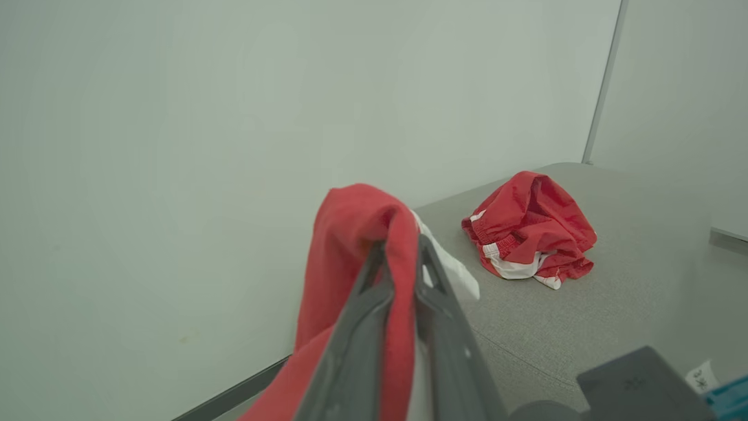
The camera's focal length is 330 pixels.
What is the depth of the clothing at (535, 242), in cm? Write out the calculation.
Actual span ≈ 18.0 cm
Opposite edges: (496, 190), (564, 280)
Span in pixels = √((564 − 496)² + (280 − 190)²) = 113 px
Distance = focal length × actual span / span in pixels = 330 × 18.0 / 113 = 52.6 cm
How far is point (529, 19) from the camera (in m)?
0.99
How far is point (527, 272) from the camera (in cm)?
51.5
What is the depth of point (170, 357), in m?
0.56
